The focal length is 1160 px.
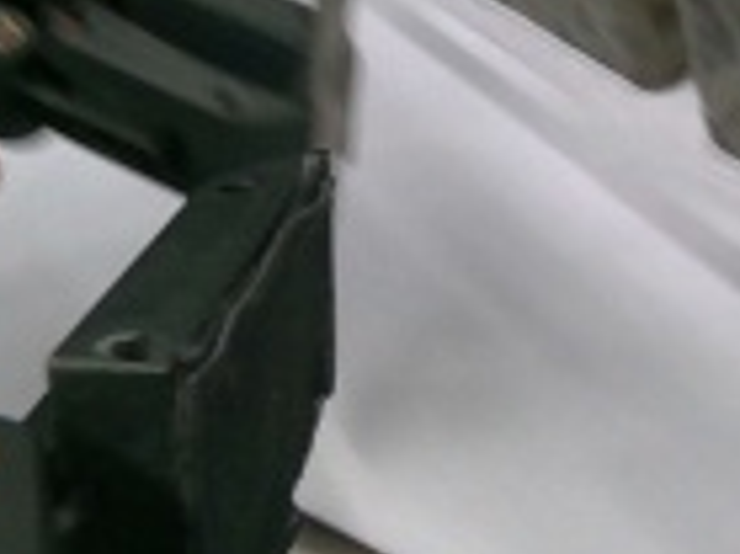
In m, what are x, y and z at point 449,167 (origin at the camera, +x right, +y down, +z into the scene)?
(0.024, -0.032, 0.337)

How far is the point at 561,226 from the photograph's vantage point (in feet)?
0.993

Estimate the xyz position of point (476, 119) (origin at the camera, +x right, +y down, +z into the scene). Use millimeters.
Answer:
(33, -48, 348)

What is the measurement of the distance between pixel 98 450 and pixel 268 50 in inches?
4.78

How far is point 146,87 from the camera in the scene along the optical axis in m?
0.171

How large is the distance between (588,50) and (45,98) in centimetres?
20.8

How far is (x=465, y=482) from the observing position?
25.9 centimetres

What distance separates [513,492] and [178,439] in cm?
19.0

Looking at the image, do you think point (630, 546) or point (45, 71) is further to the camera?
point (630, 546)

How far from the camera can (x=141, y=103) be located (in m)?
0.173

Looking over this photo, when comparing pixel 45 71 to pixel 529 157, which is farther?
pixel 529 157

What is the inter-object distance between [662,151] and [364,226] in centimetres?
8.7

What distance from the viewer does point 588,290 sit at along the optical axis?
0.929 feet

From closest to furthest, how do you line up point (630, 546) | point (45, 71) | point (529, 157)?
point (45, 71)
point (630, 546)
point (529, 157)

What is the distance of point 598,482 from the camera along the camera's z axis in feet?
0.805

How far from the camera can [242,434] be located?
78 millimetres

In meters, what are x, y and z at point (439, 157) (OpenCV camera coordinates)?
(0.021, -0.036, 0.342)

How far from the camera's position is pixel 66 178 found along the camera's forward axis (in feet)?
1.325

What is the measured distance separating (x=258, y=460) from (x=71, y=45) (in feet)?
0.355

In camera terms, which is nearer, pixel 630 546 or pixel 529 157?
pixel 630 546

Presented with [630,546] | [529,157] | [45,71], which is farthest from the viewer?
[529,157]

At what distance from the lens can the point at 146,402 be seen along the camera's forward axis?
6.9 cm

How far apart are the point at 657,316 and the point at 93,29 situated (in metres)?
0.150
